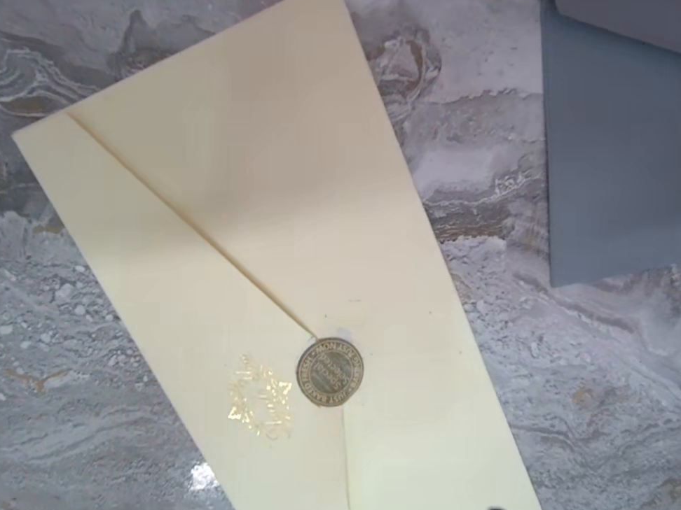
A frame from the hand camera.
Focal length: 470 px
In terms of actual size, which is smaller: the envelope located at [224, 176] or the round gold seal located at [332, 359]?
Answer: the round gold seal
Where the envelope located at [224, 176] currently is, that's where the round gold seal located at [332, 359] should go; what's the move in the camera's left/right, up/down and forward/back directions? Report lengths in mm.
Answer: left: 36 mm, up: 61 mm, back: 19 mm
